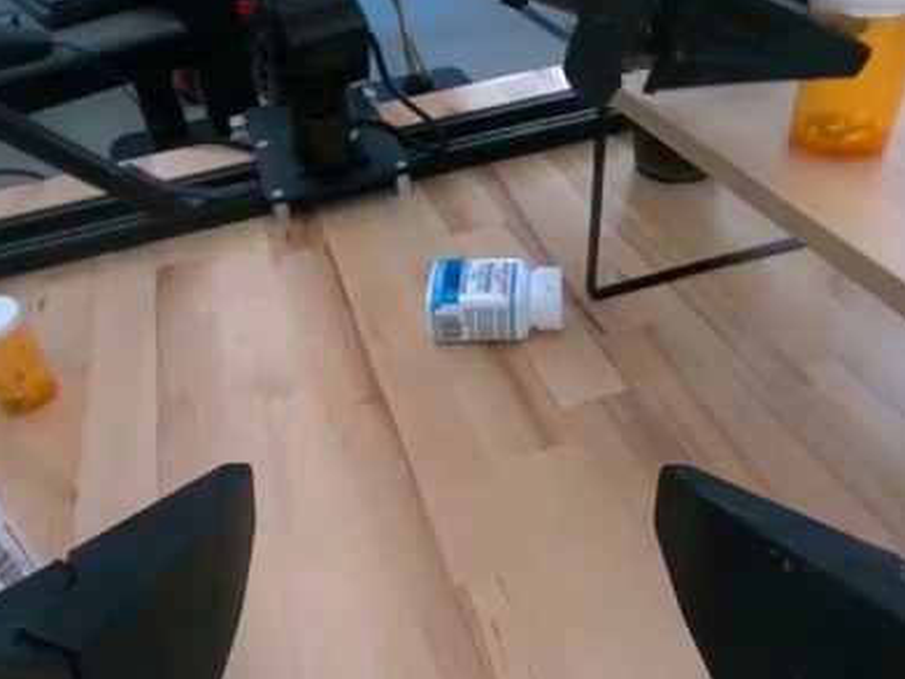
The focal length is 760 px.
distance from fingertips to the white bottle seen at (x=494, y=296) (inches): 14
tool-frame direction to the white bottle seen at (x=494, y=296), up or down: down
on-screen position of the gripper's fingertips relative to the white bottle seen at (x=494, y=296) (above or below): below
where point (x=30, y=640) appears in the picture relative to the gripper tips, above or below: below
